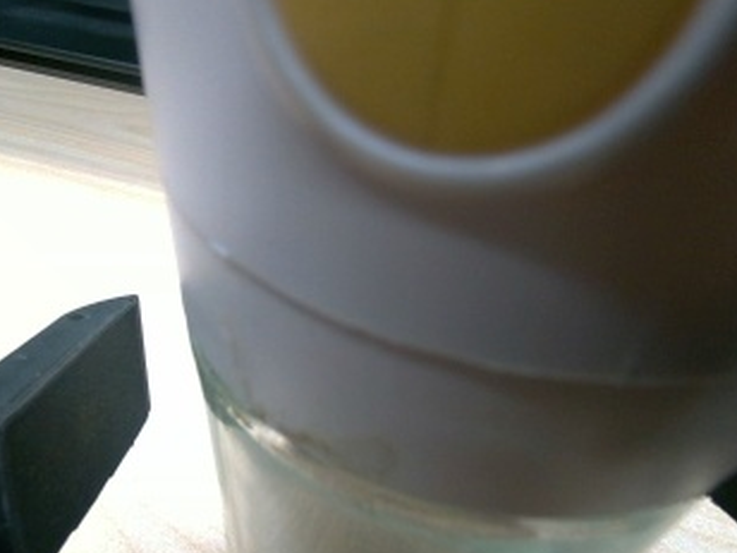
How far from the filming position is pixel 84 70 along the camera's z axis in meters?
0.433

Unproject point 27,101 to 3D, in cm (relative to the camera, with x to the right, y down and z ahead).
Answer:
(-25.1, -12.9, 36.8)

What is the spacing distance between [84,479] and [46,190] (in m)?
0.253

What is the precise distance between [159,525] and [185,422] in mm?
34

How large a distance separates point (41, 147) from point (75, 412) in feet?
1.019

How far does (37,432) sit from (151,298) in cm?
16.0

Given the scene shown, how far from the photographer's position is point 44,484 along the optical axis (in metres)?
0.063

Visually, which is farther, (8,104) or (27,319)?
(8,104)

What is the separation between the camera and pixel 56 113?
356 millimetres

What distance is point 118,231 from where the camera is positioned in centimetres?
24.8

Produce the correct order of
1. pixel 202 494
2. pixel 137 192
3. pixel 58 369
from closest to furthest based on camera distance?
pixel 58 369, pixel 202 494, pixel 137 192

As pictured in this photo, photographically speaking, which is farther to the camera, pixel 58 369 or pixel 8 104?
pixel 8 104

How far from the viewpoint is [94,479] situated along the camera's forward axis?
7.4cm

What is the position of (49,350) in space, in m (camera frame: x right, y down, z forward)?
(-0.044, 0.010, 0.069)

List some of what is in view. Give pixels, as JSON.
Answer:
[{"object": "jar", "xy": [434, 233]}]

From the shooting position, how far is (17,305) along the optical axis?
200mm

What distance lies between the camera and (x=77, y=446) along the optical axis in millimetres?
69

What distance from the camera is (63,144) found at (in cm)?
31.8
